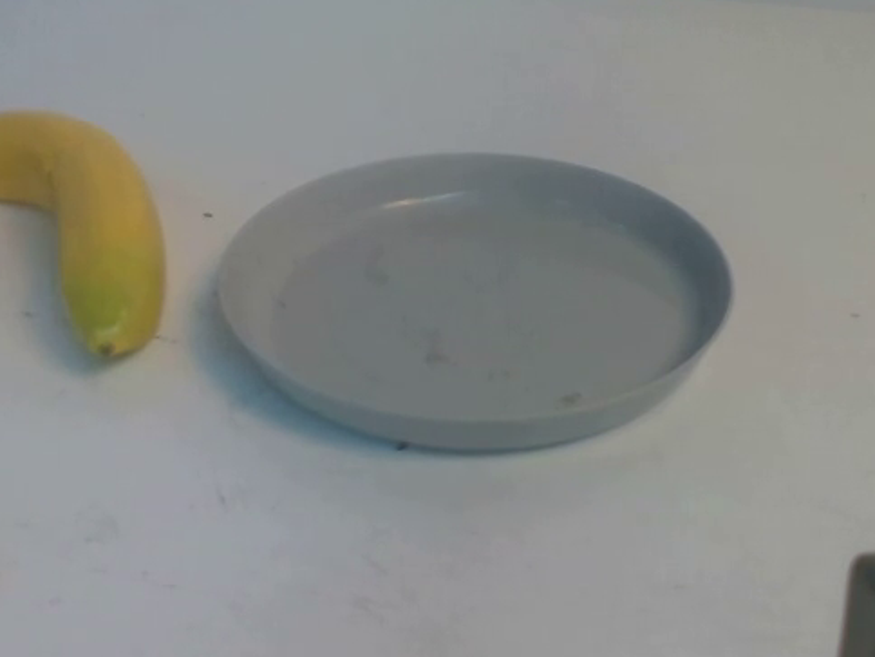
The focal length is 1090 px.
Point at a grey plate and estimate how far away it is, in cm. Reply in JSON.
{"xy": [476, 294], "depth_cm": 43.3}
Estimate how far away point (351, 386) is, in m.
0.384
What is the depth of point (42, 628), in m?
0.300
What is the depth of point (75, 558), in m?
0.321
